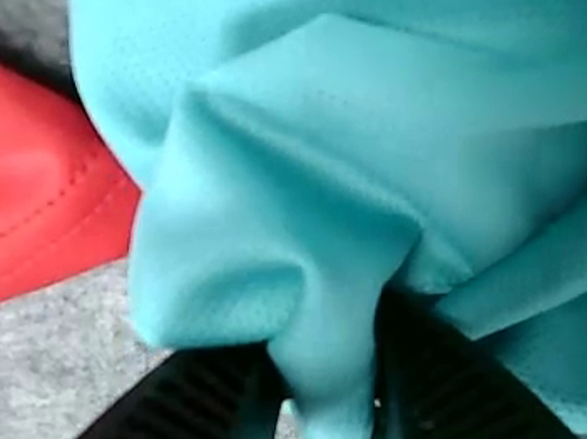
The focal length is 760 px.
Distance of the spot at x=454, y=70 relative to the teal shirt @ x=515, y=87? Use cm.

0.9 cm

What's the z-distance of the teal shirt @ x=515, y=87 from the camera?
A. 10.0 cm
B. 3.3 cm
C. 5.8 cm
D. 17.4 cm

A

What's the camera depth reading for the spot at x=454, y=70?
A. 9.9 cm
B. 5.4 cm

A

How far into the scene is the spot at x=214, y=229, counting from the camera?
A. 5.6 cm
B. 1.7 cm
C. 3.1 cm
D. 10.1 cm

D

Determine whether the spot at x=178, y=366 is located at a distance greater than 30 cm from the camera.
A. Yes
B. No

B

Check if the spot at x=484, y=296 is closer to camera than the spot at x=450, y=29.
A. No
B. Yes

A

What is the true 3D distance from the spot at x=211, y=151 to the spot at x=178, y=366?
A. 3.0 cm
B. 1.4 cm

A

